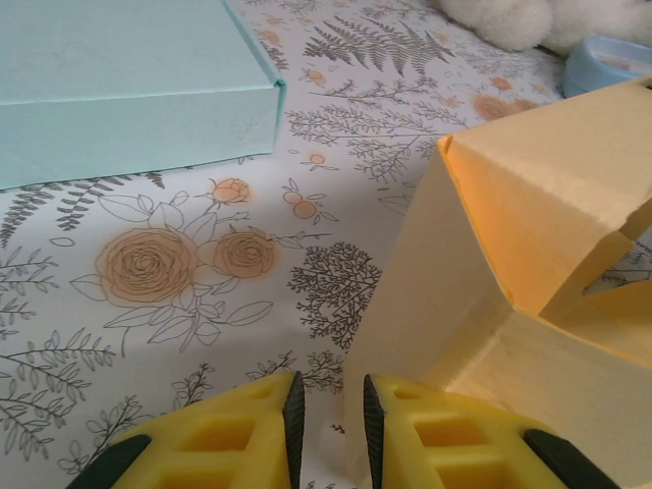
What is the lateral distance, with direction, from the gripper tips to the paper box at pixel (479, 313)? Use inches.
Maybe 1.0 in to the right.

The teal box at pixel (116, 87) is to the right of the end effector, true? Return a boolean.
False

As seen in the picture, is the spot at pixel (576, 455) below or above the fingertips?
In the picture, the spot at pixel (576, 455) is below the fingertips.

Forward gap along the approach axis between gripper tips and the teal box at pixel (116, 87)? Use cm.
Approx. 11.2 cm.

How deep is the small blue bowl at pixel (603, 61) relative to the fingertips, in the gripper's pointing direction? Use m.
Looks like 0.338 m.

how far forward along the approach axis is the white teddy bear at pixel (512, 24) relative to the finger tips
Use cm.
37.5 cm forward.

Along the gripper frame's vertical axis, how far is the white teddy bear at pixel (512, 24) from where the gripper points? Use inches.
Move the gripper 3.9 in up.

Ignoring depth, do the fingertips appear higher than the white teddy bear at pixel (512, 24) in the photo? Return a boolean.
False.

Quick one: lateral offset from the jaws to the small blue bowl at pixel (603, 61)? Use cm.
My estimate is 25.4 cm to the right.

